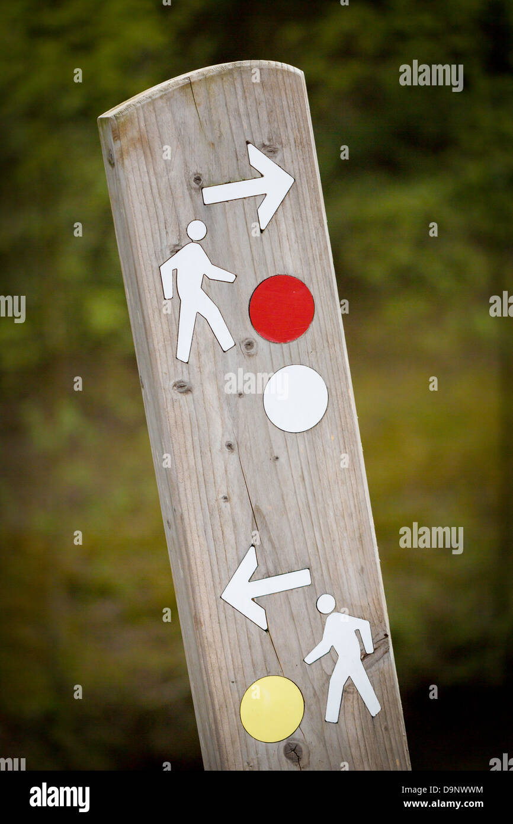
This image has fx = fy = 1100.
The wooden post at 247,427 from the white walking person symbol at 194,291, distance, in centimeters? Around 10.6 cm, point to point.
The yellow circle marker at 272,709 from the red circle marker at 282,308, distance, in centimeters? Around 29.3 cm, point to point.
How wide does the hand have to open to take the red circle marker at 282,308, in centimeters? Maybe 5.1 cm.
How much jaw opening does the white circle marker at 295,398 require, in centimeters? 5.0 cm wide.
Distance of the wooden post from the lens, in centimeters? It's 80.3 cm away.
